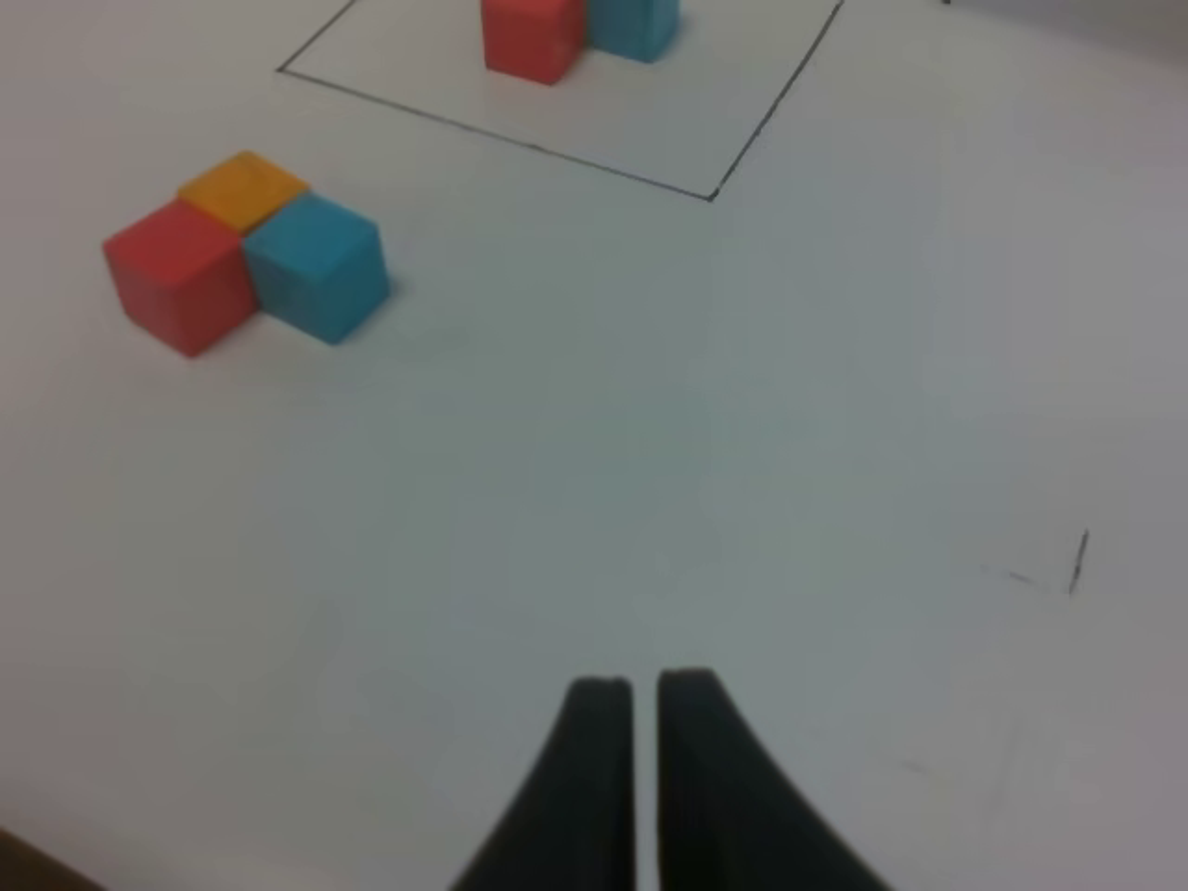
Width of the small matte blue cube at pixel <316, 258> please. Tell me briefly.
56 mm wide.
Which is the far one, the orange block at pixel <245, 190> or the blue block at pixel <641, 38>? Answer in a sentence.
It's the blue block.
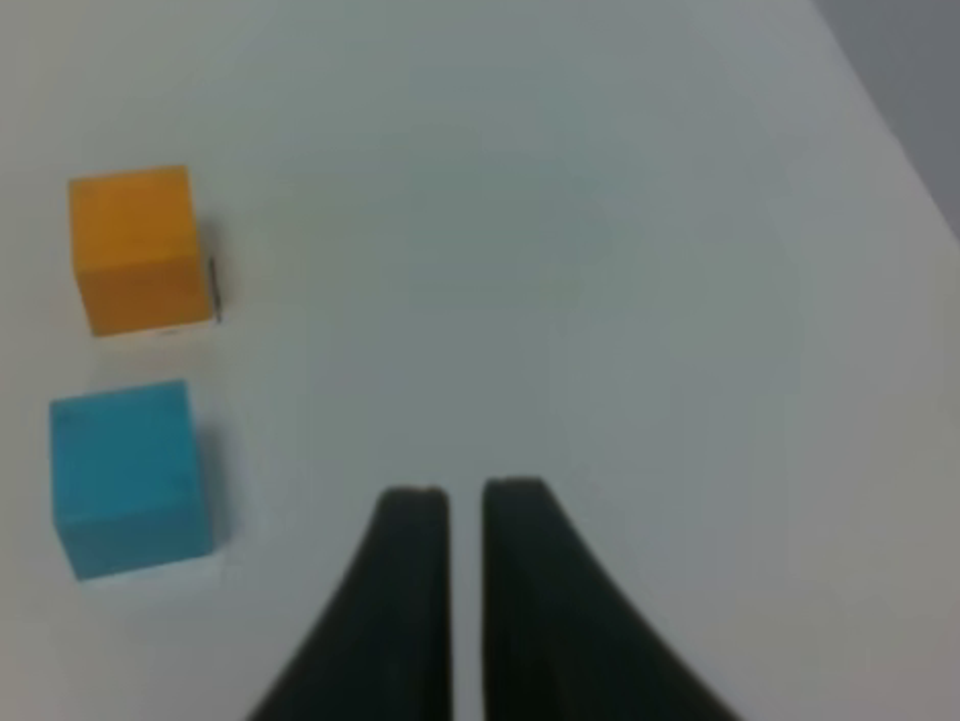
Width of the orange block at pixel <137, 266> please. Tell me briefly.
40 mm wide.
